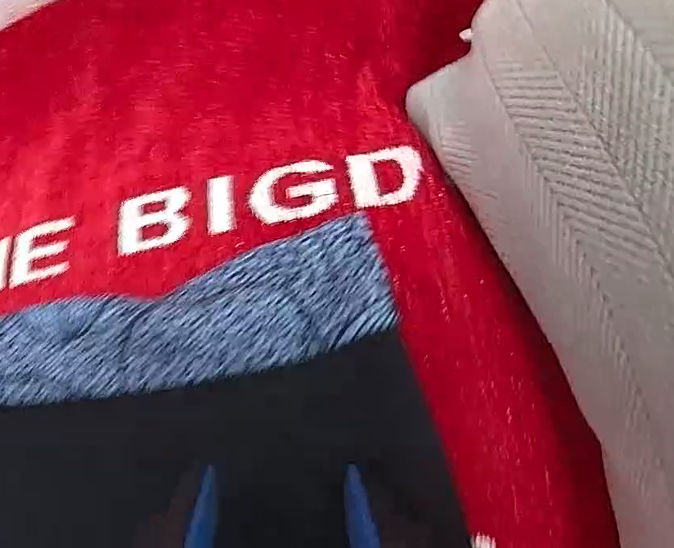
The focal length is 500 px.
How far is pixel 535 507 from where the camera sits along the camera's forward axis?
0.457ft

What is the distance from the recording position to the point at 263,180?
0.19 metres

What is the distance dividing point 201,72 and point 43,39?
2.86 inches

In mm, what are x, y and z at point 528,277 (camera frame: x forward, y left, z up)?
(151, -62, 0)

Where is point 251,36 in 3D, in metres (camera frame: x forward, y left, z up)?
(0.196, 0.034, 0.104)

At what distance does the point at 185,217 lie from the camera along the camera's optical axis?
0.604ft

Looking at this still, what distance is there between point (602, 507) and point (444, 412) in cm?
6.8

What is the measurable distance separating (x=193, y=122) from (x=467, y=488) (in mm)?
178

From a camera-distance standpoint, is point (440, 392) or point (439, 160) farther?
point (439, 160)

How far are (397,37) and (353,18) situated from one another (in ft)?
0.07

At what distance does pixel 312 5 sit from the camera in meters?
0.19

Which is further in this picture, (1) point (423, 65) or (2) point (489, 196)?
(1) point (423, 65)

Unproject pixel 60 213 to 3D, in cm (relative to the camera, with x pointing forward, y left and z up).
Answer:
(18.8, 11.6, 2.9)

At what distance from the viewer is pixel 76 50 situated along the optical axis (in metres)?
0.18

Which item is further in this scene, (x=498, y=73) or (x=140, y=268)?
(x=140, y=268)

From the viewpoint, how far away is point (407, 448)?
0.440 ft

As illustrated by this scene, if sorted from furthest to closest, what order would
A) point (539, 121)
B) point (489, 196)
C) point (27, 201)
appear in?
point (27, 201) → point (489, 196) → point (539, 121)

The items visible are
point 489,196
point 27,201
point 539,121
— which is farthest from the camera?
point 27,201

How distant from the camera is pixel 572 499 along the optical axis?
140mm

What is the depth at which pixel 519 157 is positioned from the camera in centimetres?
13.9

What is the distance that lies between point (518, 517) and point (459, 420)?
0.127 feet

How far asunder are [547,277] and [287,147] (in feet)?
0.36

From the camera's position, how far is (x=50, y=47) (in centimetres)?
17.3
